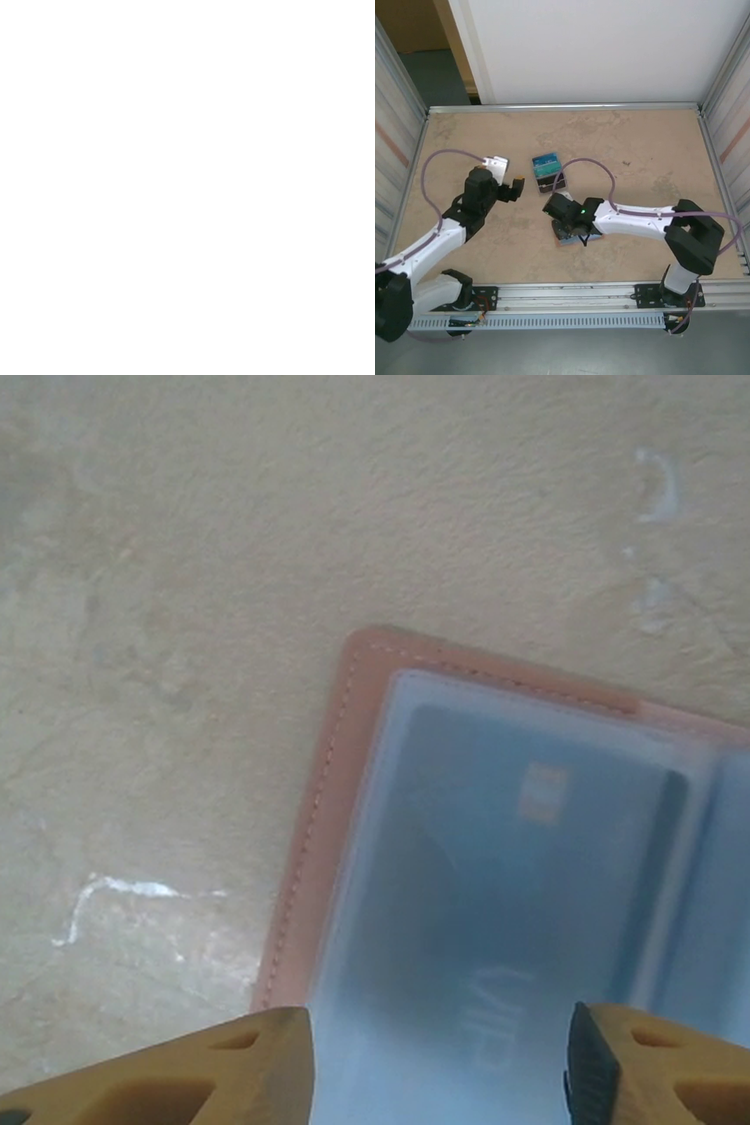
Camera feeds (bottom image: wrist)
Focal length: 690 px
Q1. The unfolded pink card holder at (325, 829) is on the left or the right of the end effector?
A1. left

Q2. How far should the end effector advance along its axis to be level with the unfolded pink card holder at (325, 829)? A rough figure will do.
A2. 5 cm

